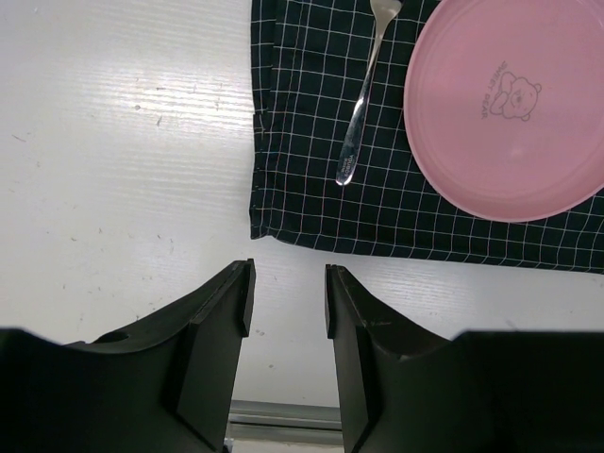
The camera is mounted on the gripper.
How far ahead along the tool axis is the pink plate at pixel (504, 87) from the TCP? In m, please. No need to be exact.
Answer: 0.20 meters
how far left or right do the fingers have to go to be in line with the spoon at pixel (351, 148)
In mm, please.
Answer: right: 45 millimeters
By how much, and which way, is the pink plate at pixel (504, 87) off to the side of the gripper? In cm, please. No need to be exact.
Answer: right: 17 centimeters
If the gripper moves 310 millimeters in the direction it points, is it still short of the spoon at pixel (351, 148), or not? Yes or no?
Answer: no
